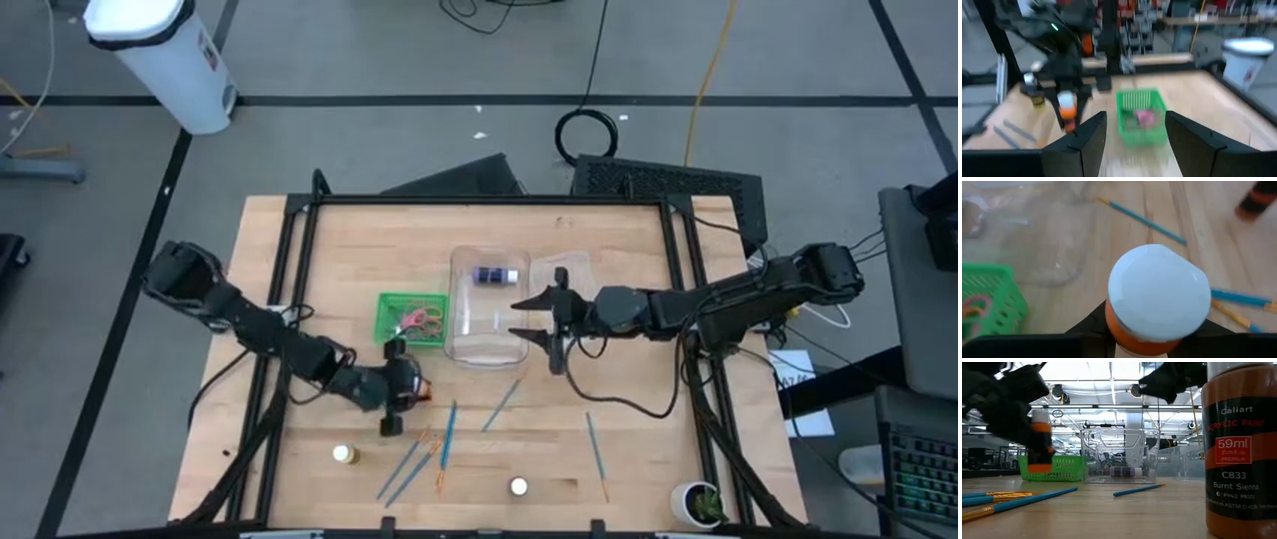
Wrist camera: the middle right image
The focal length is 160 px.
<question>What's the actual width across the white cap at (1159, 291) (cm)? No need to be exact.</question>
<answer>about 4 cm</answer>
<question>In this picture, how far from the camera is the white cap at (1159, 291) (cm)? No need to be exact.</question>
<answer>about 5 cm</answer>
